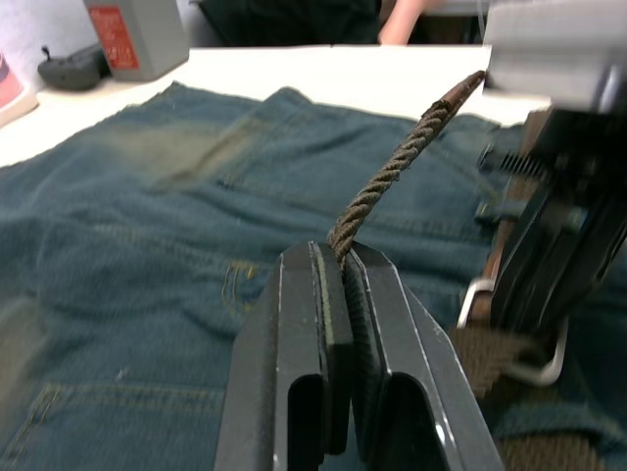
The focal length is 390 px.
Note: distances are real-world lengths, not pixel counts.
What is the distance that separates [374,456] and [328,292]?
0.029 meters

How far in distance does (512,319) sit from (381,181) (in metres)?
0.095

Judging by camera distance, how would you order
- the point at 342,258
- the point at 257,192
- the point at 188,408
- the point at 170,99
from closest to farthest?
the point at 342,258
the point at 188,408
the point at 257,192
the point at 170,99

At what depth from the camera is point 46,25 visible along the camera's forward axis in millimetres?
548

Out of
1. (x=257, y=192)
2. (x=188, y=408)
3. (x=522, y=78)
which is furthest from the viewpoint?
(x=257, y=192)

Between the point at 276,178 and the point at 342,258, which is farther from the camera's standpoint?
the point at 276,178

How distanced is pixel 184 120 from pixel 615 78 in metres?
0.420

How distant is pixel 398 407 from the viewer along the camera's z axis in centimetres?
6.0

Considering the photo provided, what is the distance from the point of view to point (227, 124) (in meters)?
0.418

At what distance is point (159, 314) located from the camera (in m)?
0.219

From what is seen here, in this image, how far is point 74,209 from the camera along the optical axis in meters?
0.295

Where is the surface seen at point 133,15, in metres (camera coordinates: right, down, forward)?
(-0.241, -0.303, 0.522)

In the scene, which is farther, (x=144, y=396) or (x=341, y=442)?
(x=144, y=396)

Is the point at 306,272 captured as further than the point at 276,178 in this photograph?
No

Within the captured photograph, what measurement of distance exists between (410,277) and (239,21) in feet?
2.729

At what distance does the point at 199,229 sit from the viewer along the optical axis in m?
0.272

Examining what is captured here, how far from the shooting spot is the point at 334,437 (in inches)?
2.59

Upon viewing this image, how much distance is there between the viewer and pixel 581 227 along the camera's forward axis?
13.6cm

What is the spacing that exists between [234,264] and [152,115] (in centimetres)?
30.4

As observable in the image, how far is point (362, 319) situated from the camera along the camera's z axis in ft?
0.219

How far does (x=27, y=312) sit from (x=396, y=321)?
0.792ft

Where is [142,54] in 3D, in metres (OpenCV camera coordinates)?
(-0.244, -0.265, 0.557)

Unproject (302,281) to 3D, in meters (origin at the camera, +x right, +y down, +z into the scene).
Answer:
(-0.001, 0.008, 0.072)
